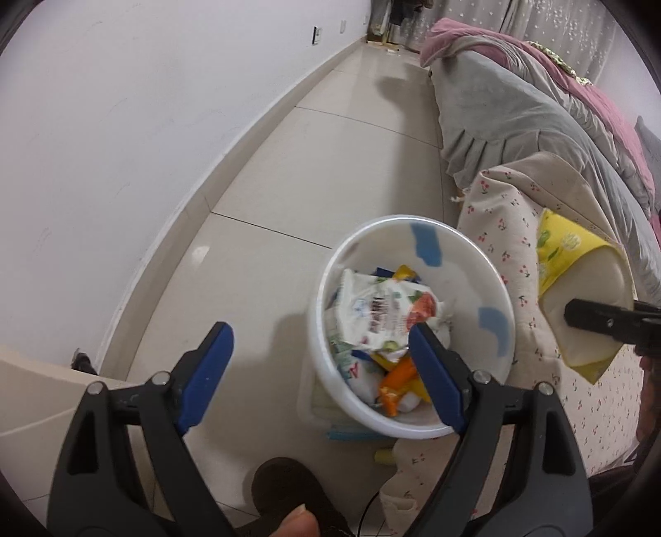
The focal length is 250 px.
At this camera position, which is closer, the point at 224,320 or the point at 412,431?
the point at 412,431

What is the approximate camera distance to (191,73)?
1.087ft

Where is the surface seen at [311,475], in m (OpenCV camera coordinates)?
(-0.014, 0.358, 0.309)

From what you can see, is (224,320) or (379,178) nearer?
(224,320)

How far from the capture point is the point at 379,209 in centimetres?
63.1

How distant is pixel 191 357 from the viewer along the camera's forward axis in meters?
0.079

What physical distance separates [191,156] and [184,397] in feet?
1.689

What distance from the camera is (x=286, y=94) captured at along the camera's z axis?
0.740m

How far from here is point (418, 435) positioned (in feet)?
0.429

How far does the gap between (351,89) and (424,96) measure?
452 millimetres

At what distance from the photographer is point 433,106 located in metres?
1.040

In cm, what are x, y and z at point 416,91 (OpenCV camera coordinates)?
(54.1, -94.9, 112.6)

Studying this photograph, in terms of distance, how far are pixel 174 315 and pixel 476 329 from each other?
511 millimetres

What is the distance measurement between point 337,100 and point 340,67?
1.718 ft

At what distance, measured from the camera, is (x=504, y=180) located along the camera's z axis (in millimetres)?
268

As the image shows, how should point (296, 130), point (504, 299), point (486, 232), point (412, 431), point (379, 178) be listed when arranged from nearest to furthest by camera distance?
point (412, 431) < point (504, 299) < point (486, 232) < point (379, 178) < point (296, 130)

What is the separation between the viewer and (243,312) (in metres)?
0.470
